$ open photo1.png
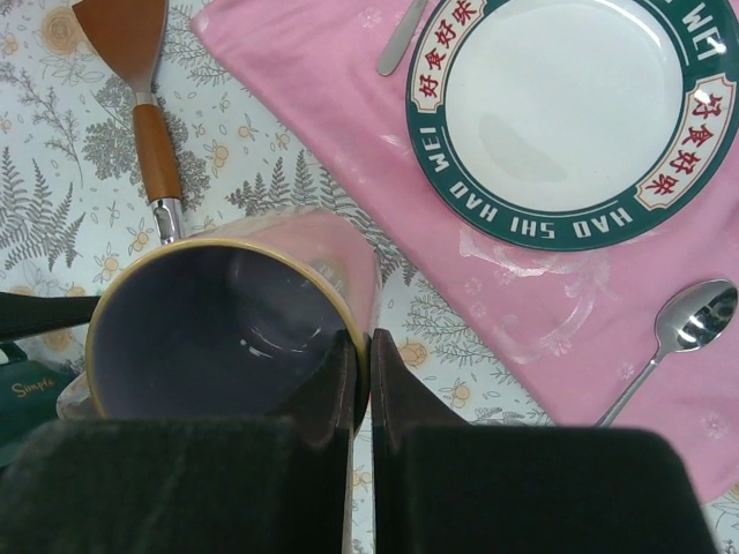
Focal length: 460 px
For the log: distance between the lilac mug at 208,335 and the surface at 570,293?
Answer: 9.0 inches
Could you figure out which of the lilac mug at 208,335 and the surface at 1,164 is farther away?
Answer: The surface at 1,164
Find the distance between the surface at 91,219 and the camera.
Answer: 14.7 inches
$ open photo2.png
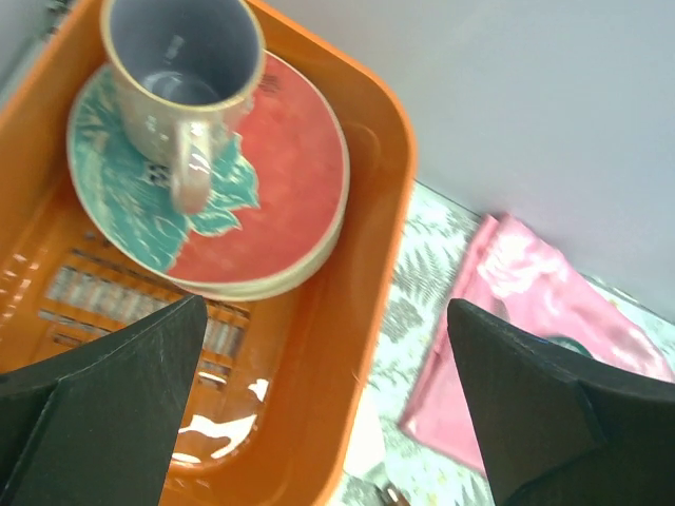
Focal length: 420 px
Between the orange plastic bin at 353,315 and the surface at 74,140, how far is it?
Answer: 9.6 inches
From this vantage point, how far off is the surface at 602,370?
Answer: 3.3 inches
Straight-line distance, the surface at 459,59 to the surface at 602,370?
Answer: 15.5 inches
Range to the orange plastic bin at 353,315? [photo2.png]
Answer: 13.3 inches
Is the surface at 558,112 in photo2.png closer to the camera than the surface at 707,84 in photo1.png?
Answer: No
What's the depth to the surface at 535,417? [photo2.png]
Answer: 3.4 inches
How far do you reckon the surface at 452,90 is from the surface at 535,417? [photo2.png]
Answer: 16.6 inches
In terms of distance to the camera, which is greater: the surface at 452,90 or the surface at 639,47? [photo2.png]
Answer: The surface at 452,90
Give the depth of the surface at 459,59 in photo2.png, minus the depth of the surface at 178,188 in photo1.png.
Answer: 2.5 inches
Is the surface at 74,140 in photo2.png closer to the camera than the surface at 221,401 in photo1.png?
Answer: No
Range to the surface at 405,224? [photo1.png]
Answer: 12.3 inches
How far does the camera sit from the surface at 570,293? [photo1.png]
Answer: 11.7 inches
